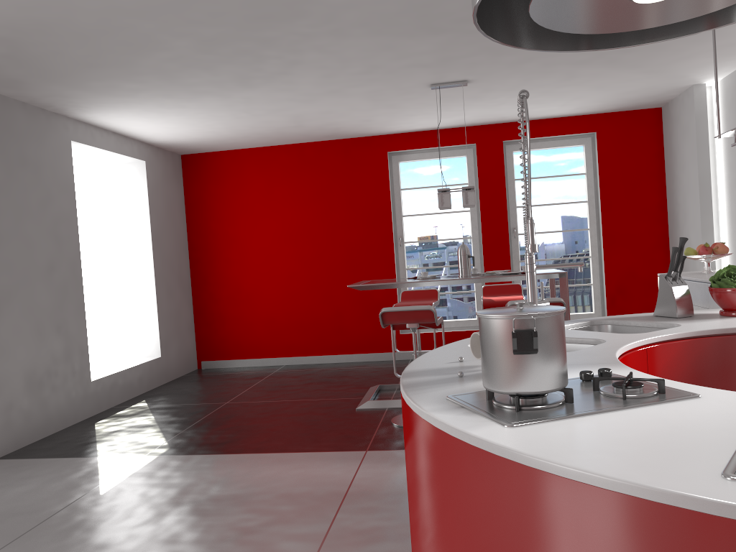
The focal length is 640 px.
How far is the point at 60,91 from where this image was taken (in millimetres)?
4730

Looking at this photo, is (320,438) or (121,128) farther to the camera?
(121,128)

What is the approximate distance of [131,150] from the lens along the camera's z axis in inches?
257

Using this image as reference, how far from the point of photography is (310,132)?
271 inches

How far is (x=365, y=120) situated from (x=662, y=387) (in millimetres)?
5469

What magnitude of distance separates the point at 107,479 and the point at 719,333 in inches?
133

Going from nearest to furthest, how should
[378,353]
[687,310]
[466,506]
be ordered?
1. [466,506]
2. [687,310]
3. [378,353]

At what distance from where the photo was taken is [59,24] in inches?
137

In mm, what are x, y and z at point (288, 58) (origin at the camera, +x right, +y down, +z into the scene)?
(-540, -1479, 4336)

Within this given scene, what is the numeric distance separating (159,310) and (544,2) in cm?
636

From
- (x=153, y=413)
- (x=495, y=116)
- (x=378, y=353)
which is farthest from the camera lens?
(x=378, y=353)

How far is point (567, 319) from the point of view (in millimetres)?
4859

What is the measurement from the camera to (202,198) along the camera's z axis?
25.1ft

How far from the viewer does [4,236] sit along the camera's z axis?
4.64m

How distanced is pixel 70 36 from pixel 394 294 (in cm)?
451

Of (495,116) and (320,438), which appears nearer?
(320,438)

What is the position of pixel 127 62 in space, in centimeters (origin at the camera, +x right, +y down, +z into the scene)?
(-158, -140, 419)

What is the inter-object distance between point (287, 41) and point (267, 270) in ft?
12.8

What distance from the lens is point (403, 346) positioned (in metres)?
7.37

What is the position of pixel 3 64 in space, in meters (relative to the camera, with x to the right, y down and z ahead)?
(-2.32, -1.34, 4.05)

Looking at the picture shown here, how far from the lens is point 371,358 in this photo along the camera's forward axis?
7.42 meters

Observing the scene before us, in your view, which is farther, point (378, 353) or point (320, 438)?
point (378, 353)

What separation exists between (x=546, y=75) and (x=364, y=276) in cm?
311
